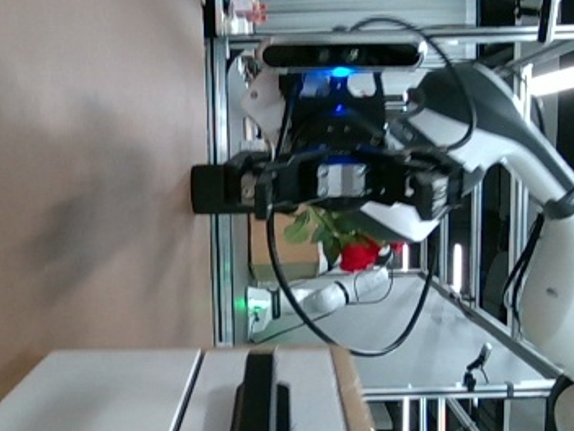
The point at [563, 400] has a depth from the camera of 785 mm.
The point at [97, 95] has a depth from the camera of 594 mm.
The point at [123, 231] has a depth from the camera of 675 mm.
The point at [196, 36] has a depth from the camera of 1386 mm.
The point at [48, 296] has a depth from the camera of 444 mm.
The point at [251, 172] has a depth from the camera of 501 mm.
